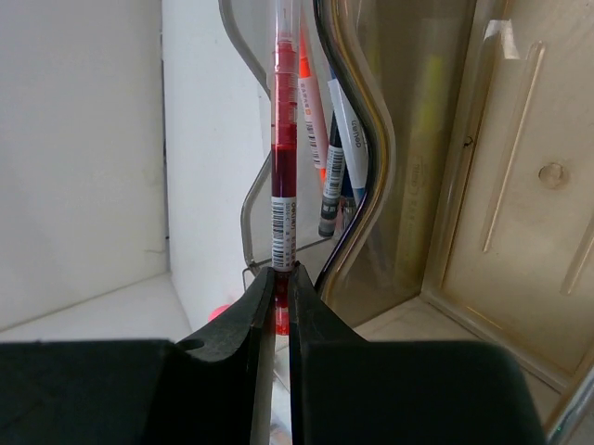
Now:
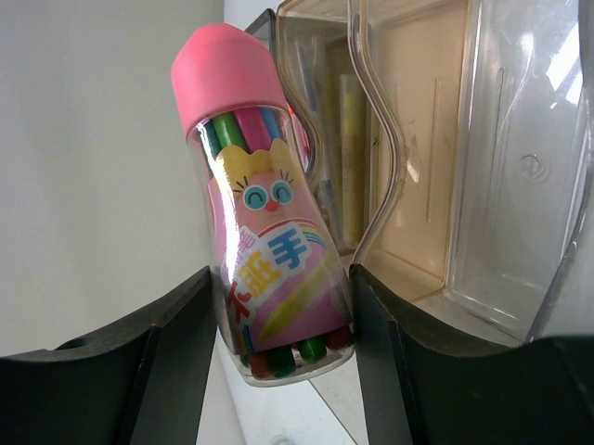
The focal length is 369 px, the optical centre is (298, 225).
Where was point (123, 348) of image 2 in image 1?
on the gripper
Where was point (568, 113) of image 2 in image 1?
out of view
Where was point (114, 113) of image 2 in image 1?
out of view
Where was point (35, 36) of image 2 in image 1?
out of view
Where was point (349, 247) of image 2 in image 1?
[401, 293]
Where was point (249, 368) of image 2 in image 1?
moved
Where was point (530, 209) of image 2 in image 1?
out of view
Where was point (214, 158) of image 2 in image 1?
moved
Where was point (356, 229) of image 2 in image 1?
[416, 269]
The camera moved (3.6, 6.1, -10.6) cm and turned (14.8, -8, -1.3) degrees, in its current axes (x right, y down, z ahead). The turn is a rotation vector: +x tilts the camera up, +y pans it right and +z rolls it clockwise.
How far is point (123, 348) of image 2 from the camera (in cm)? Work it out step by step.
Same point in image 1: it moves with the camera, so can't triangulate
Depth by eye ≈ 6.9 cm
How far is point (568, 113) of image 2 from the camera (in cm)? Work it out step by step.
Same point in image 1: out of view, so can't triangulate
Depth by eye ≈ 13.3 cm
